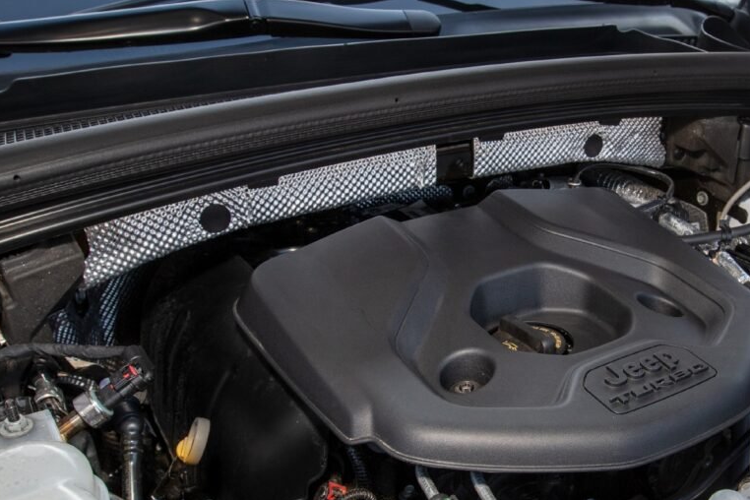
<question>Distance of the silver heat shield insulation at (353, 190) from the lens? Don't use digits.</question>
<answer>Ninety-nine centimetres.</answer>
